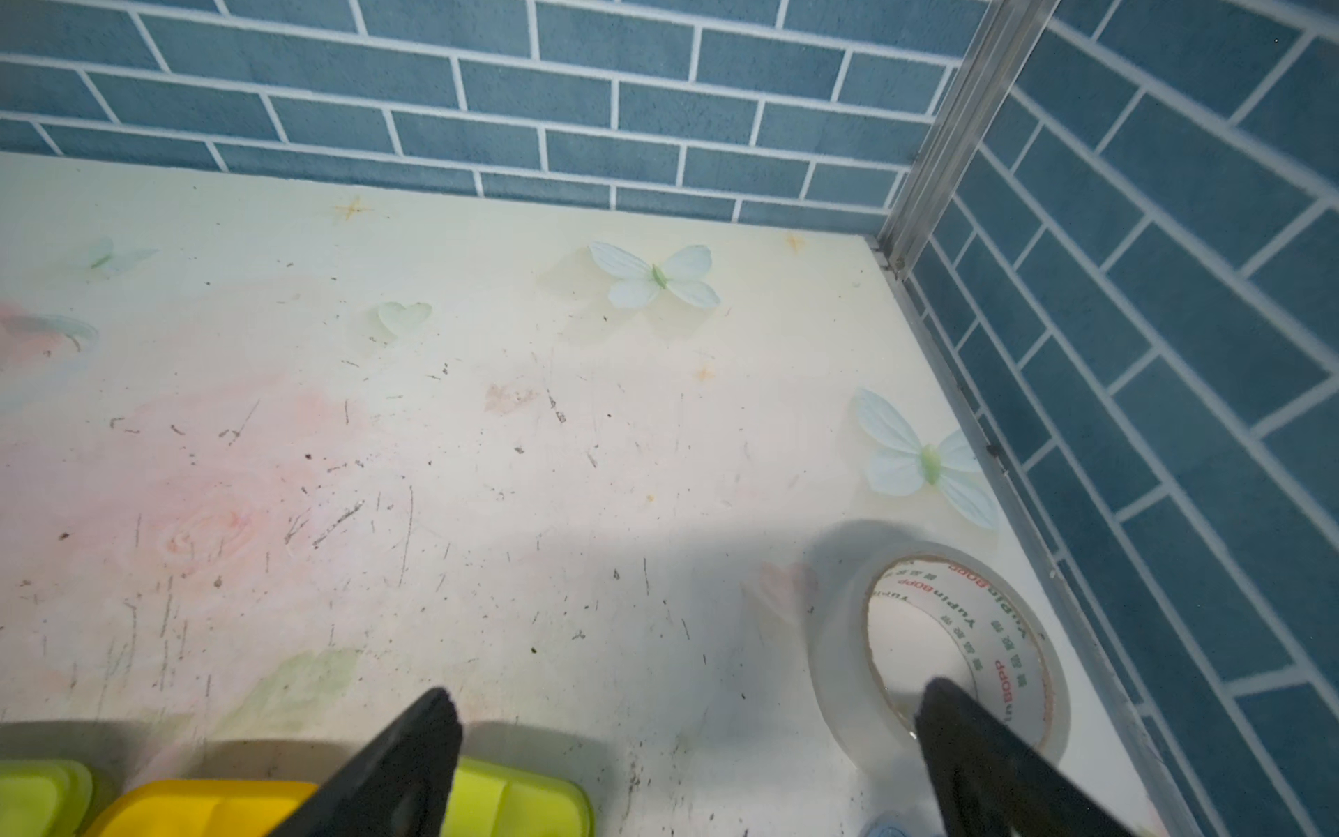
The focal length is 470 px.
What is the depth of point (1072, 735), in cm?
23.0
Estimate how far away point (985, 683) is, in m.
0.230
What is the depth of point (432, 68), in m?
0.384
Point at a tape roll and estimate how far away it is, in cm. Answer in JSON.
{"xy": [923, 617], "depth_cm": 25.3}
